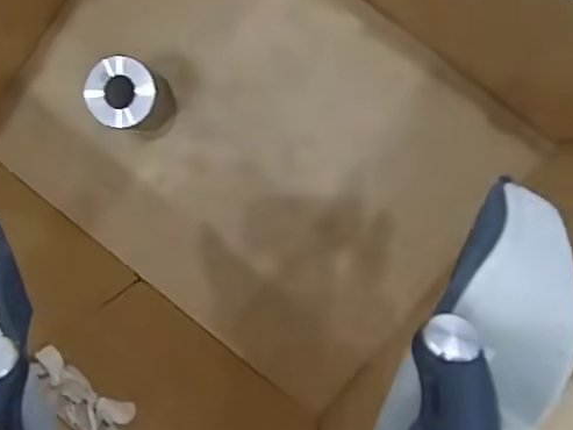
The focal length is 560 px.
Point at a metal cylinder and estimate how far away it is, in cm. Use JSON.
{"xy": [124, 93], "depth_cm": 30.3}
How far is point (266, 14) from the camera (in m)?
0.329
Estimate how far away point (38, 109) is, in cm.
35.5
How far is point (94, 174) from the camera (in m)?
0.353
